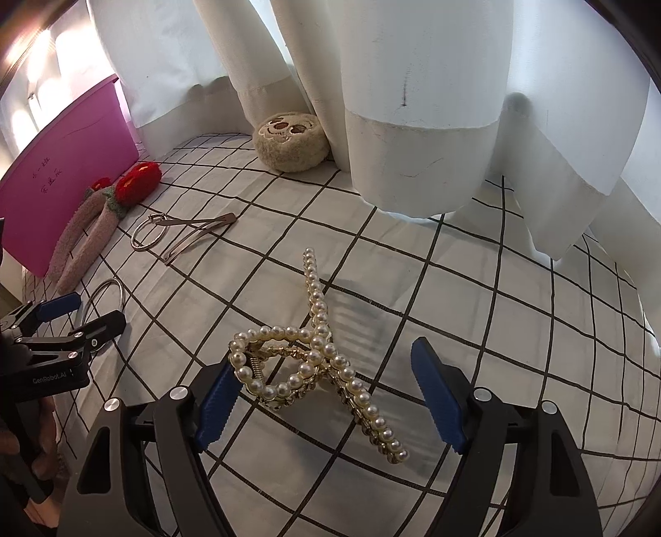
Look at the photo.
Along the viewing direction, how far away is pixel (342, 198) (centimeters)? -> It's about 18.6 cm away.
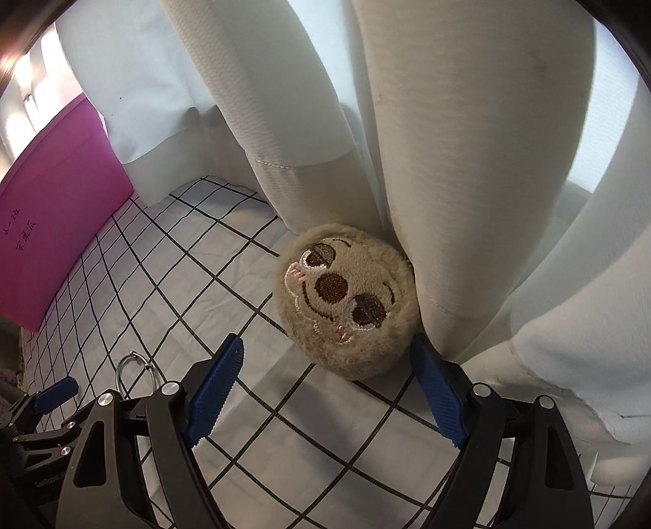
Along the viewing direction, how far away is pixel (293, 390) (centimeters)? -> It's about 12.2 cm away.
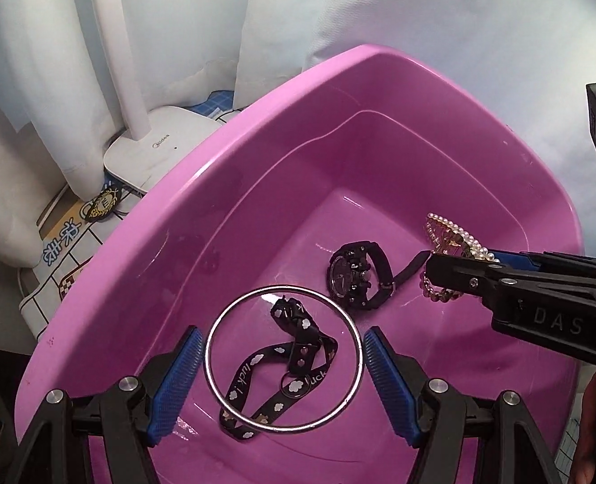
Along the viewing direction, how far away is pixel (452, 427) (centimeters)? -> It's about 5.2 cm away.
